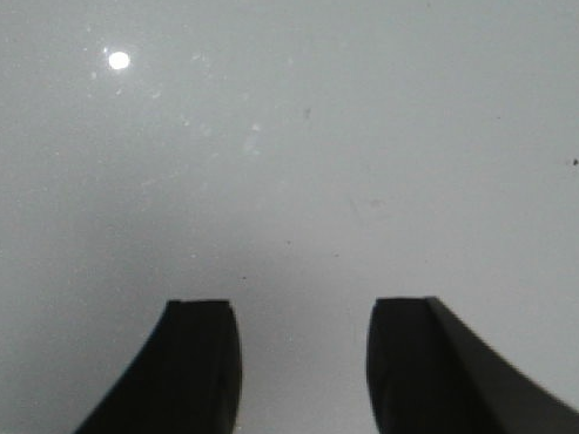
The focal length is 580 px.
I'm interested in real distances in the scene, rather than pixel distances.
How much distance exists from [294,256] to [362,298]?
39 mm

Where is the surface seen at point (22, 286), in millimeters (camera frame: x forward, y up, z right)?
(274, -32, -125)

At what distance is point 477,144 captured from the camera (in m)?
0.318

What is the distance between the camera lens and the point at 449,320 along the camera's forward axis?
0.337ft

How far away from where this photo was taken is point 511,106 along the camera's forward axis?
32.7 centimetres

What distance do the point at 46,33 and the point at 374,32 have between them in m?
0.184

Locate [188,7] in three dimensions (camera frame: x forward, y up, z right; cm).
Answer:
(32.8, 12.0, -5.8)

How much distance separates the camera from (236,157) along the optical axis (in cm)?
30.3

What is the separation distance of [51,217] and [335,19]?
0.627ft

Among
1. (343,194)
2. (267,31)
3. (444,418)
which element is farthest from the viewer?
(267,31)

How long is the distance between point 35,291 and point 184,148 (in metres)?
0.099

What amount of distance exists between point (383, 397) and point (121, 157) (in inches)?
9.19

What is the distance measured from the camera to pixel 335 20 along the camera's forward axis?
33.4cm

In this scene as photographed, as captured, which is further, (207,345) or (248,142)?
(248,142)

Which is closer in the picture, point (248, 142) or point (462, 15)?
point (248, 142)

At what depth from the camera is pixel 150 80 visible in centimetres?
31.2

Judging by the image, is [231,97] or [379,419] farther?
[231,97]

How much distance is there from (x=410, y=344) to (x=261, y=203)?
203 mm

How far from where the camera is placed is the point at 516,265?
299 millimetres

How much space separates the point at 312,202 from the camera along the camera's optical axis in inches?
11.78

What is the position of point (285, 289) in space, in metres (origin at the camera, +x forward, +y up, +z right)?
(0.285, -0.035, -0.002)

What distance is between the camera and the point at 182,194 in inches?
11.58

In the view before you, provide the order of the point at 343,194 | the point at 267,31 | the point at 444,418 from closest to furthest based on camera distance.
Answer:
the point at 444,418
the point at 343,194
the point at 267,31
